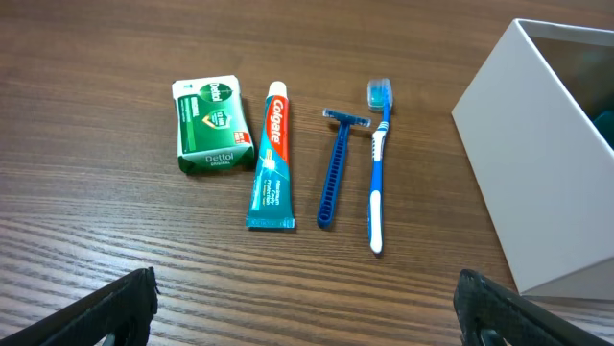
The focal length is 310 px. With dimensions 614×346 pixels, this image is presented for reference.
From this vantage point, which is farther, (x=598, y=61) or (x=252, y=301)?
(x=598, y=61)

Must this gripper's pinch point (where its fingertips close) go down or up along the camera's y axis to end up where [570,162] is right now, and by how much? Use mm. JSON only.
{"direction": "up", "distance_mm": 40}

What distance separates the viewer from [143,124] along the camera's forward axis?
0.27 m

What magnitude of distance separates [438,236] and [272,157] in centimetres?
14.2

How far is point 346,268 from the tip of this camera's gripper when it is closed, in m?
0.13

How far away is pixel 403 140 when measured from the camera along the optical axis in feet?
0.97

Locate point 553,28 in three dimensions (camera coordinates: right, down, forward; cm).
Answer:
(19.5, -11.5, 24.4)

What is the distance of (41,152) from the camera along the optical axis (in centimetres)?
24.0

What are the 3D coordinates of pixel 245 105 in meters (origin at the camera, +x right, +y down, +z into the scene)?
(-0.060, -0.066, 0.298)

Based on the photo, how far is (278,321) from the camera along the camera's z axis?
0.625 ft

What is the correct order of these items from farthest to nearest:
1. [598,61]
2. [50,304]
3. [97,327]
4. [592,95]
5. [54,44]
[54,44]
[592,95]
[598,61]
[50,304]
[97,327]

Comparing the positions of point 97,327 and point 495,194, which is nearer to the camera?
point 97,327

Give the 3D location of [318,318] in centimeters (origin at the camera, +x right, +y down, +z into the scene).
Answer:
(0.6, 9.0, 19.4)

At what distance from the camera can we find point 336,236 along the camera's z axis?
22.9 centimetres

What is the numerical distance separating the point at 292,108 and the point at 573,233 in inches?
9.10

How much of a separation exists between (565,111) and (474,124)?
0.10 meters

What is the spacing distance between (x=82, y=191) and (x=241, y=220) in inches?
4.65

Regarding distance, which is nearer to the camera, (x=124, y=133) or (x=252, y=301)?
(x=252, y=301)

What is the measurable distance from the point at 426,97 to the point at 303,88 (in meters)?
0.13

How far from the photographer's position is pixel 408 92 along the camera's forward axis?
34.0 centimetres

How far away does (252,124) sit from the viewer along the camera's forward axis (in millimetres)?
285

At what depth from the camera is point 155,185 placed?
0.772ft

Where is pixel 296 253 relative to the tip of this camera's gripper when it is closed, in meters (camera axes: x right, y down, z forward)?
(-0.007, 0.022, 0.122)

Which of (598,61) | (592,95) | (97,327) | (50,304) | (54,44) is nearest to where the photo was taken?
(97,327)

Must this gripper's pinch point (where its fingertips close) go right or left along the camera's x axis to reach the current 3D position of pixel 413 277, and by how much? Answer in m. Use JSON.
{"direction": "right", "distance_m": 0.075}

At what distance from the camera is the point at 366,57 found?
371mm

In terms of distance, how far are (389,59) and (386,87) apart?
0.254ft
